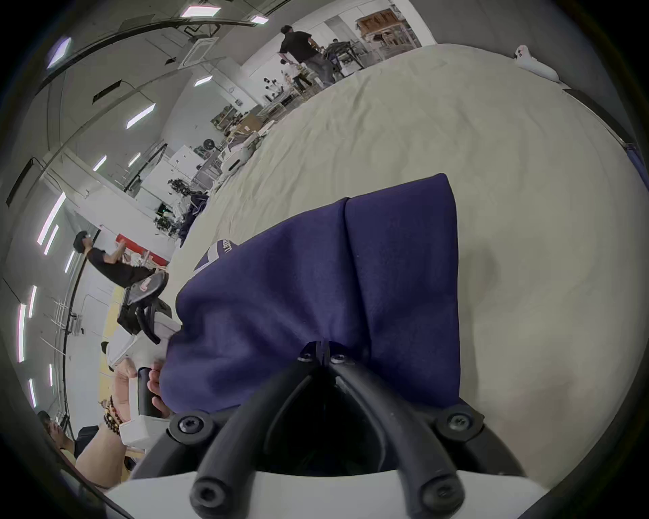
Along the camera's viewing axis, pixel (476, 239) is 100 mm out.
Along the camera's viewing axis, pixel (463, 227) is 109 mm out.
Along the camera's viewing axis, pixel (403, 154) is 173 mm out.
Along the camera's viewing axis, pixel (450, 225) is 88 mm out.
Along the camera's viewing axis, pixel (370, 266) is 101 mm out.
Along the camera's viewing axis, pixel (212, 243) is 427 mm out.
